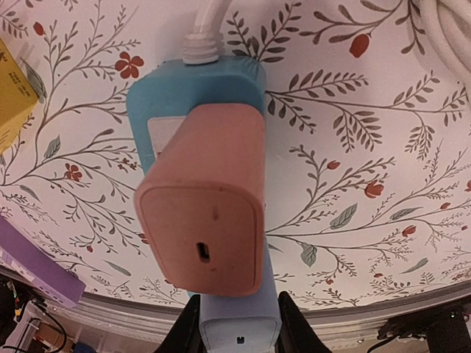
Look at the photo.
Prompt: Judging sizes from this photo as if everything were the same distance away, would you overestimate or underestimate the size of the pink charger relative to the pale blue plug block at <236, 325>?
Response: Overestimate.

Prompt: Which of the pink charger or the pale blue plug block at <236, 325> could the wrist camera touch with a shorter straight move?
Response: The pink charger.

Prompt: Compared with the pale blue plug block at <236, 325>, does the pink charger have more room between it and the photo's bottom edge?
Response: Yes.

